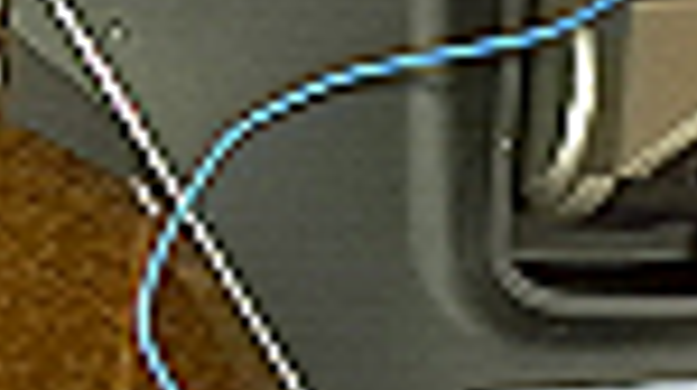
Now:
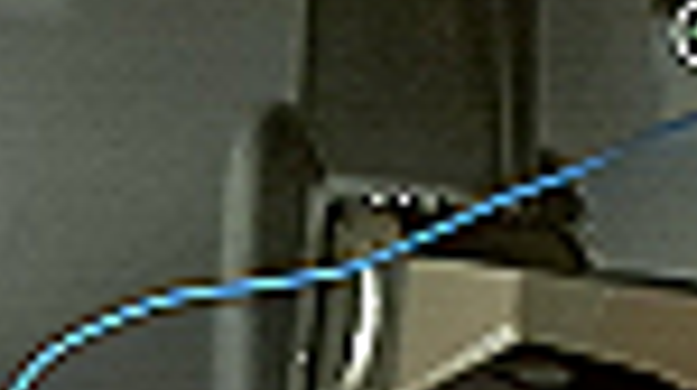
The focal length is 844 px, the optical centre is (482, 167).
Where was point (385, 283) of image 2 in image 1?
[601, 39]
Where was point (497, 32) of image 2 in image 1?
out of view
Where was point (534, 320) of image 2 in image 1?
out of view
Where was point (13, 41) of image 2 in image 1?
out of view
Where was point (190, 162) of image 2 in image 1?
out of view
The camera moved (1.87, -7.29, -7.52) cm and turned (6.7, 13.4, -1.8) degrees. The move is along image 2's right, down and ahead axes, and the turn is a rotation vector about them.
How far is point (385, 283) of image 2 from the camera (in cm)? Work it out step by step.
Same point in image 1: (601, 39)
Lens distortion: small
Corrected for the turn = (601, 39) rotated by (-6.7, -13.4, 1.8) degrees = (405, 140)
Disparity in y = 140 - 283 = -143 px
Pixels from centre = 140 - 167 = -27 px
Depth = (focal length * move down - pixels from centre * move ahead) / disparity = (844 * (-7.29) - (-27) * (-7.52)) / (-143) = (-6152.76 - 203.04) / (-143) = -6355.8 / (-143) = 44.4 cm
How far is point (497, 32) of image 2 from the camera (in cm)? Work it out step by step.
Same point in image 1: out of view, so can't triangulate
Depth by eye ≈ 65.7 cm
